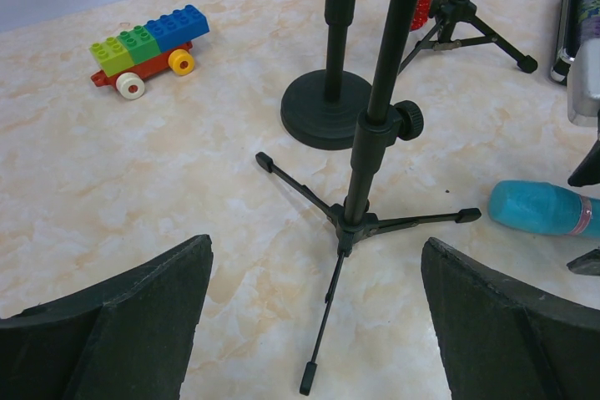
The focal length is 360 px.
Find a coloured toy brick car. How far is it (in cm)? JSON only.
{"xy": [148, 49], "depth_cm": 39.6}
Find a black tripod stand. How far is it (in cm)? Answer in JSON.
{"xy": [386, 122], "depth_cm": 18.5}
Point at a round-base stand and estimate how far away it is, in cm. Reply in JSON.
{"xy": [318, 119], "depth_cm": 37.4}
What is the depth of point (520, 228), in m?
0.31
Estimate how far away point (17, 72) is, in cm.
43.3
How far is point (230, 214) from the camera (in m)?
0.33
